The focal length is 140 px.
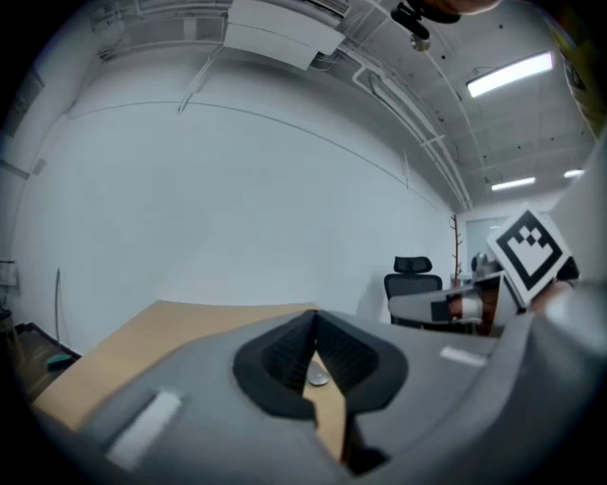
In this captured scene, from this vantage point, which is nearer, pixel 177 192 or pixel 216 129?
pixel 177 192

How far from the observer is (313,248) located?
3.336 feet

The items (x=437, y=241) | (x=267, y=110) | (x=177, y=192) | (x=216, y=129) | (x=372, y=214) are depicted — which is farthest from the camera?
(x=437, y=241)

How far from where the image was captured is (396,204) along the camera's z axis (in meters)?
1.579

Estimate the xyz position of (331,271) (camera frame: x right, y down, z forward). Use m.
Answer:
(0.176, 0.237, 1.073)

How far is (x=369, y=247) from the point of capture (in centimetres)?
128.2

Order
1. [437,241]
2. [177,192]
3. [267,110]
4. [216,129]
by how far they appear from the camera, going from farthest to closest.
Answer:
[437,241] → [267,110] → [216,129] → [177,192]

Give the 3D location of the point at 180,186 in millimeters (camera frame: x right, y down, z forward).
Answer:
(-757, -324, 653)

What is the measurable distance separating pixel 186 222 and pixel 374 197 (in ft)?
5.194

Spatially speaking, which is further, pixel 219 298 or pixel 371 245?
pixel 371 245

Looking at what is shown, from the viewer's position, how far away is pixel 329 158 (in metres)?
1.151

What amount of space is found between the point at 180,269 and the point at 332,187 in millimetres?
1205

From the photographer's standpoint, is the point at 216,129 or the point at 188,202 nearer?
the point at 188,202

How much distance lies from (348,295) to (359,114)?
2.194 m

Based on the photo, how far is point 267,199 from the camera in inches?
35.16

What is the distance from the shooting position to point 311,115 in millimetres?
1114

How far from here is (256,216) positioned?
0.855 metres

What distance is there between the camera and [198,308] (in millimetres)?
611

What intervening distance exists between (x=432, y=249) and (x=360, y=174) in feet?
6.692

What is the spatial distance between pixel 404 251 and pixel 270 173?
5.595 feet

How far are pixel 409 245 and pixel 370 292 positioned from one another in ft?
3.060

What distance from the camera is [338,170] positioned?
1.182m

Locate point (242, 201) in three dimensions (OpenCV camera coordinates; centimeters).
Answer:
(-40.7, -24.3, 82.1)
